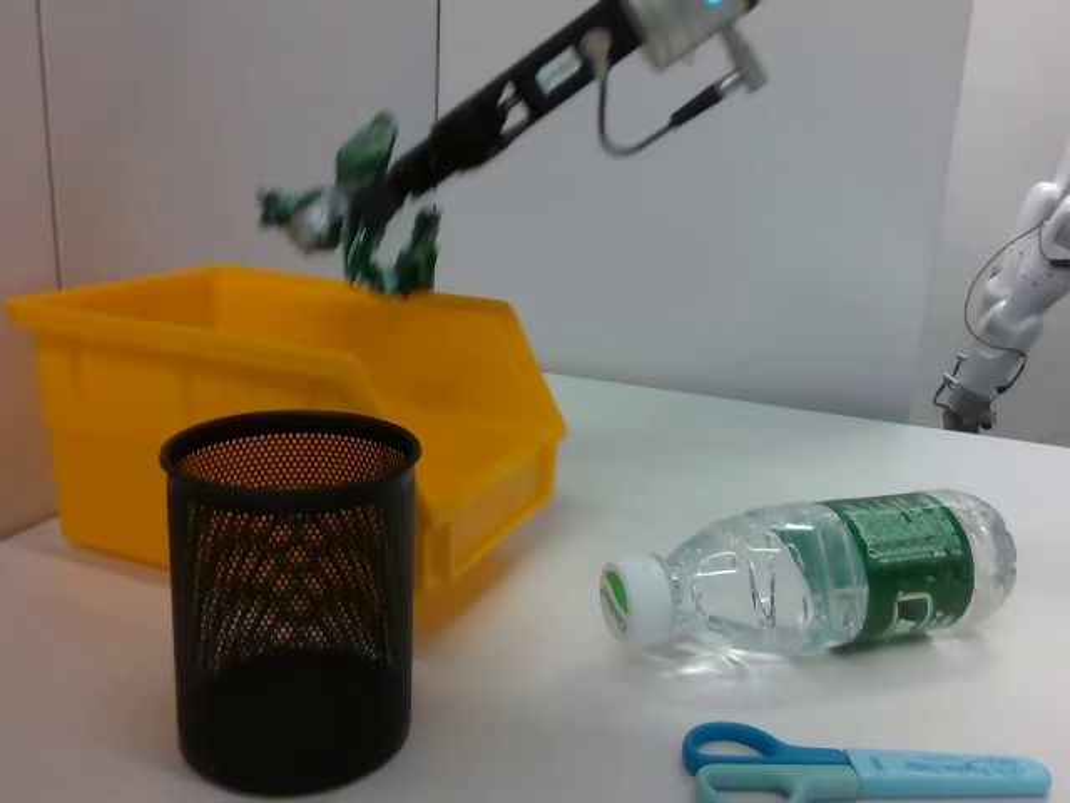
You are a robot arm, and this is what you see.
Q: Suppose another picture is butted against this photo's right edge. Is the bottle @ (808, 577) nearer that shared border than the opposite edge?
A: yes B: no
A: A: yes
Q: Which half of the photo would a careless crop have to discard to lose the scissors, left or right?
A: left B: right
A: B: right
Q: Mirror this picture across its vertical midline: is the bottle @ (808, 577) now left or right of centre?
A: left B: right
A: A: left
Q: If pixels are streamed from the bottom row upward, does the scissors arrive after the bottle @ (808, 577)?
A: no B: yes
A: A: no
